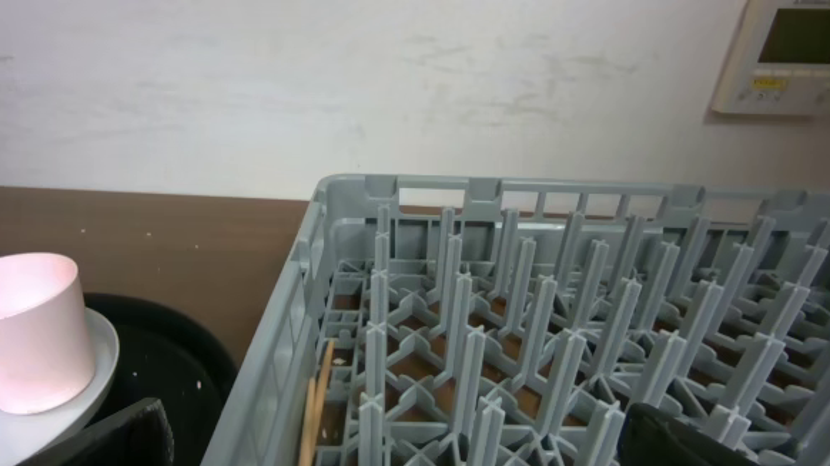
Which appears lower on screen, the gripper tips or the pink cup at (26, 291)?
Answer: The gripper tips are lower in the picture.
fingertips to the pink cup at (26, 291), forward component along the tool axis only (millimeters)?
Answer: About 193 millimeters.
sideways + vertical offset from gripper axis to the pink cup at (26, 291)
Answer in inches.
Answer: Go 9.5 inches left and 3.0 inches down.
